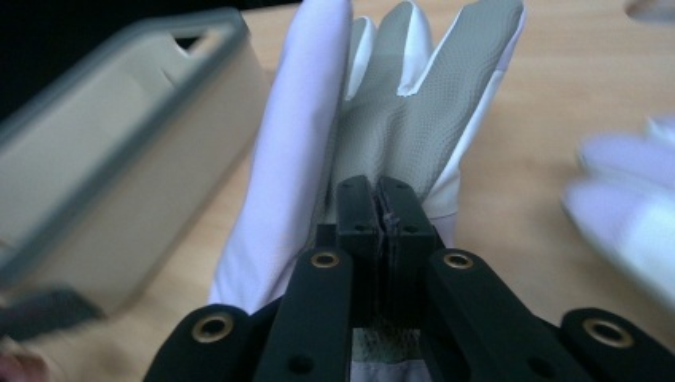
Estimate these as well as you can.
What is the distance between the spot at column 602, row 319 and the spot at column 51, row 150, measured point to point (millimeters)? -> approximately 433 millimeters
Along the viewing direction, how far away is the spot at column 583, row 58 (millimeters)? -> approximately 251 millimeters
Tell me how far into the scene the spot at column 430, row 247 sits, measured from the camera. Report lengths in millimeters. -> approximately 76 millimeters
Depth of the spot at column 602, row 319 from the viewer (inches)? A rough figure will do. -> approximately 2 inches
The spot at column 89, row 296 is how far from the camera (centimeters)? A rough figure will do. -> approximately 22 centimeters
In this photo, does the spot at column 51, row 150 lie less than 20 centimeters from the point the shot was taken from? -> no
